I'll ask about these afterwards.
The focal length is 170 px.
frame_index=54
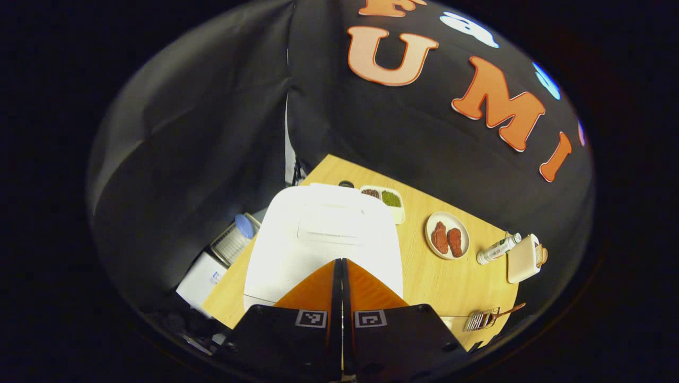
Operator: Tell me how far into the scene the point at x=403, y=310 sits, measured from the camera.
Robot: The estimated depth of the point at x=403, y=310 from the camera is 2.5 in.
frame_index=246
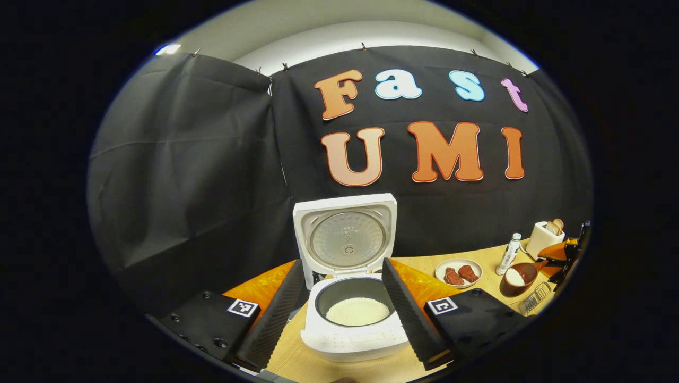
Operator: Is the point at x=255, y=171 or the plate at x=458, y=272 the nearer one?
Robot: When the point at x=255, y=171 and the plate at x=458, y=272 are compared by distance to the camera, the closer is the plate at x=458, y=272.
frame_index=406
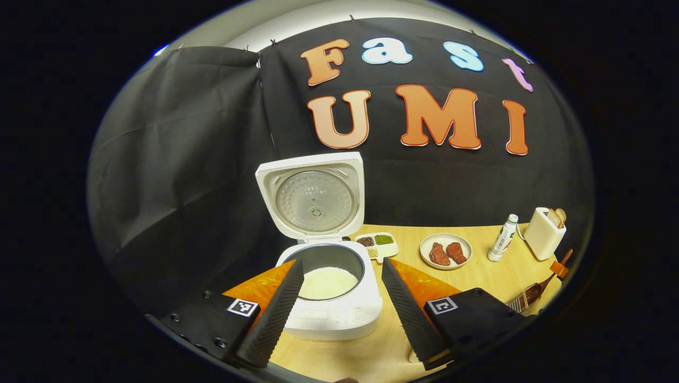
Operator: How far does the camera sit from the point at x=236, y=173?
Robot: The image puts the point at x=236, y=173 at a depth of 28.8 in.
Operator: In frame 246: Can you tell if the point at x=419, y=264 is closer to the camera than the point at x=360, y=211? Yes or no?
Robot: no
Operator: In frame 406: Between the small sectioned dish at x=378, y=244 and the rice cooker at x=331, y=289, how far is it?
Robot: The actual distance between the rice cooker at x=331, y=289 and the small sectioned dish at x=378, y=244 is close to 10.9 in.
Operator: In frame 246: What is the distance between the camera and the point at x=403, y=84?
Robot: From the lens, the point at x=403, y=84 is about 25.8 in away.
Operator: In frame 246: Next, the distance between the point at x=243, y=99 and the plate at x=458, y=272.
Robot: Going straight from the point at x=243, y=99 to the plate at x=458, y=272 covers 56.9 in.
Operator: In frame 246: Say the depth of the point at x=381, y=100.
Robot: From where the picture was taken, the point at x=381, y=100 is about 28.6 in away.
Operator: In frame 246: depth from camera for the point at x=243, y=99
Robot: The point at x=243, y=99 sits 29.1 in from the camera.
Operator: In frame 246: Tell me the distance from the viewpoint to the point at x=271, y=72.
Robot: The distance from the camera to the point at x=271, y=72 is 37.3 in.
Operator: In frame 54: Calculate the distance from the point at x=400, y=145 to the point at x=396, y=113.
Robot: The real-world distance between the point at x=400, y=145 and the point at x=396, y=113 is approximately 6.0 in.
